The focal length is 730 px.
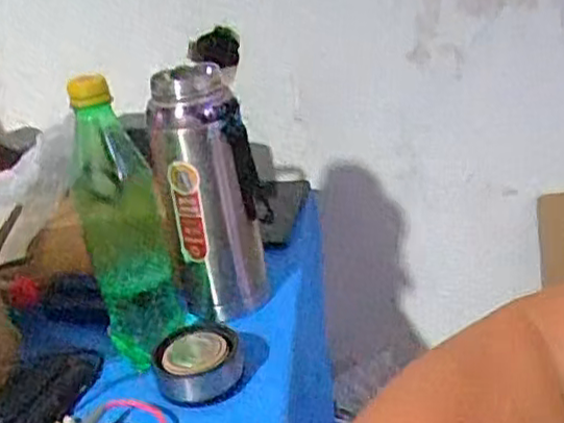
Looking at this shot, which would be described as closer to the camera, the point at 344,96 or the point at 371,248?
the point at 344,96

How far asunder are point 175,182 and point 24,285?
196 millimetres

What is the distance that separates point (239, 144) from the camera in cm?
61.1

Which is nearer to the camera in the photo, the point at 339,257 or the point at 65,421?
the point at 65,421

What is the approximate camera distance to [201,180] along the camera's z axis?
0.60 metres

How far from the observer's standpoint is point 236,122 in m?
0.60

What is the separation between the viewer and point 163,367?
55.4 centimetres

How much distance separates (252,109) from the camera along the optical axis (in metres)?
0.97

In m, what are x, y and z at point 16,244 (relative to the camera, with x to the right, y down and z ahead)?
(-0.243, 0.030, 0.676)

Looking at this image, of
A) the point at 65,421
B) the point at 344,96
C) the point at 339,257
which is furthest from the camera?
the point at 339,257

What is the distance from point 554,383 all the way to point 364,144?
65.1 centimetres

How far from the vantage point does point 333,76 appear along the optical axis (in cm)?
77.1

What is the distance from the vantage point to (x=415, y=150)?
92.7 centimetres

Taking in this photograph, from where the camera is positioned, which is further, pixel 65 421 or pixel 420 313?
pixel 420 313

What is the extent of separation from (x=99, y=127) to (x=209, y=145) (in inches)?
3.72

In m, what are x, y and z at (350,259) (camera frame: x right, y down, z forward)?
(0.102, 0.072, 1.076)

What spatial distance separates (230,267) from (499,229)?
0.61 metres

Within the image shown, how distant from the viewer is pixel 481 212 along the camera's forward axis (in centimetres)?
106.4

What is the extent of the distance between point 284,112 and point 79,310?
1.236 ft

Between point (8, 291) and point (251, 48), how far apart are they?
36.8 centimetres

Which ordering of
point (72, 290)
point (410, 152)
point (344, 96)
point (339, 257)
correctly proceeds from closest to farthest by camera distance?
point (72, 290), point (344, 96), point (410, 152), point (339, 257)

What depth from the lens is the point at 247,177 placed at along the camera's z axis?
626mm

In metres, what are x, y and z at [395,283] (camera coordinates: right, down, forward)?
(0.177, 0.113, 1.128)
